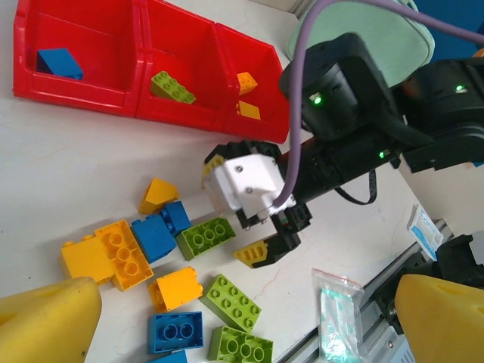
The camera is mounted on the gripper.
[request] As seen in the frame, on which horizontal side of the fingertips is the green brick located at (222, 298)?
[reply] left
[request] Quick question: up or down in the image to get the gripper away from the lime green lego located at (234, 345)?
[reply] up
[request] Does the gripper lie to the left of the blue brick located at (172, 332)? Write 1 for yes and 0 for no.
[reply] 0
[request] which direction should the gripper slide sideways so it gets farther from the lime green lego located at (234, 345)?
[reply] right
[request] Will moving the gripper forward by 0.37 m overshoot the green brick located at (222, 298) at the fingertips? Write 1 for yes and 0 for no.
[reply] 1
